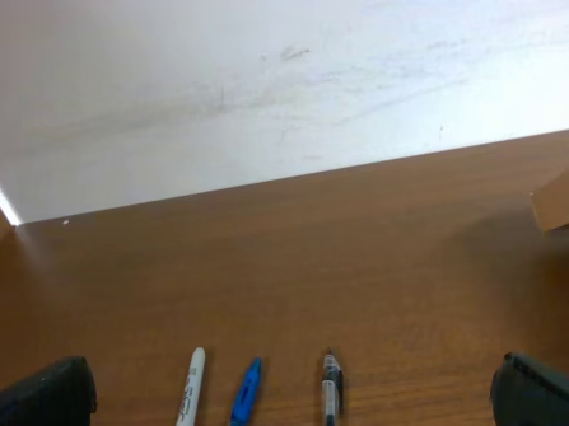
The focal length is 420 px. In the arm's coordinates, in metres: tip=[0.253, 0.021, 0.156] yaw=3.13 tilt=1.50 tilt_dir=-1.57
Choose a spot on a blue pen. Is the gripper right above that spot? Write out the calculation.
Blue pen: pixel (246, 396)
Spot straight below the gripper: below the picture
Gap right in the picture ≈ -0.068 m
Gap up in the picture ≈ 0.124 m
Picture right, in the arm's axes = (cos(yaw), sin(yaw)) = (cos(3.13), sin(3.13)) = (-1.000, 0.012)
Picture up, in the arm's axes = (-sin(yaw), cos(yaw)) = (-0.012, -1.000)
Move = gap right × picture right + gap up × picture up = -0.068 × (-1.000, 0.012) + 0.124 × (-0.012, -1.000) = (0.067, -0.125) m
Target = tip + move = (0.253, 0.021) + (0.067, -0.125) = (0.320, -0.104) m
Distance to move = √(0.067² + (-0.125)²) = 0.142 m
Lined up (within 0.02 m)? 0.142 ≥ 0.02, so no
